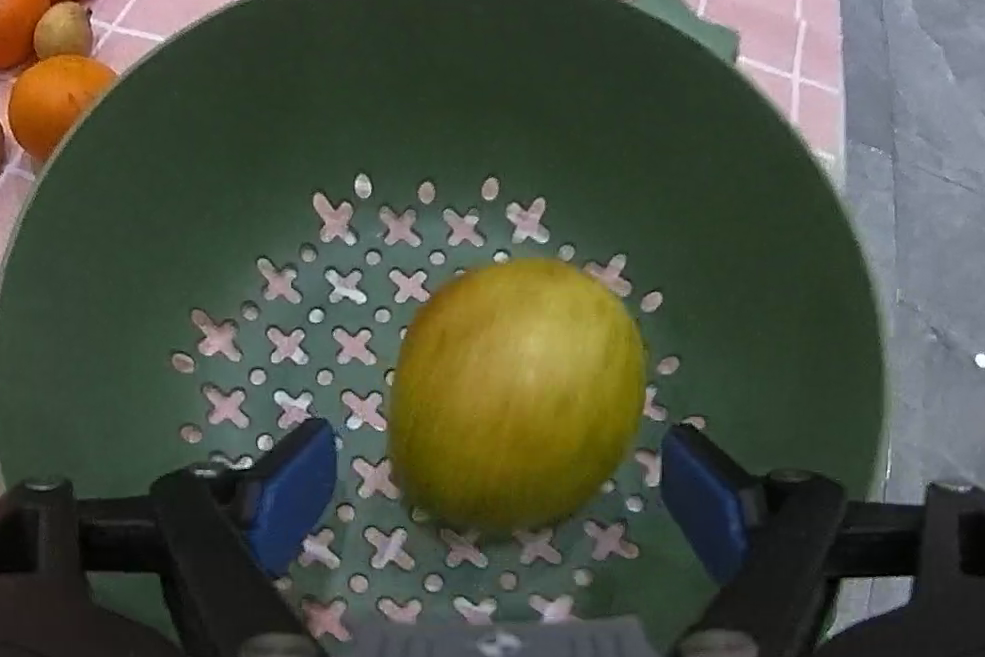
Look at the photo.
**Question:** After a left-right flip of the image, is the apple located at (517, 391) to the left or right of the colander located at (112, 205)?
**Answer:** left

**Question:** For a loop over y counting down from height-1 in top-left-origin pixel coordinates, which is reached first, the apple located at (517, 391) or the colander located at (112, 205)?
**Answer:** the apple

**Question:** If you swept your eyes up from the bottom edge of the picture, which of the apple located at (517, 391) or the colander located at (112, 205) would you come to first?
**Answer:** the apple

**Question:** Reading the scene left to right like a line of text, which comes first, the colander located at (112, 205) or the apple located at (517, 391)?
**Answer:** the colander

